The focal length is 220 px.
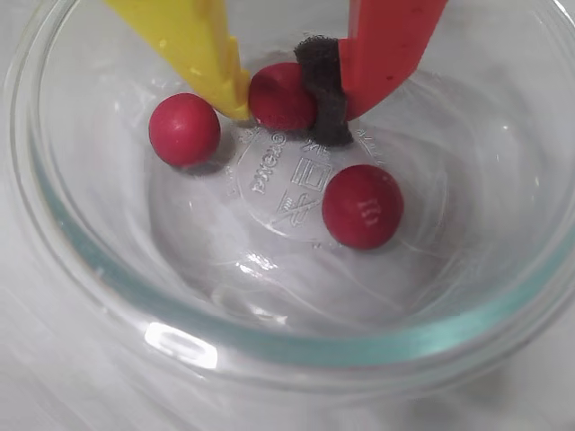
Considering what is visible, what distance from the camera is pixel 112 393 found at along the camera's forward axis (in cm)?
10.2

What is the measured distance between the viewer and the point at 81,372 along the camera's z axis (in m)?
0.104

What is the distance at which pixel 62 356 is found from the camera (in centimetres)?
10.6

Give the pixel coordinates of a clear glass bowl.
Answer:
(269,337)
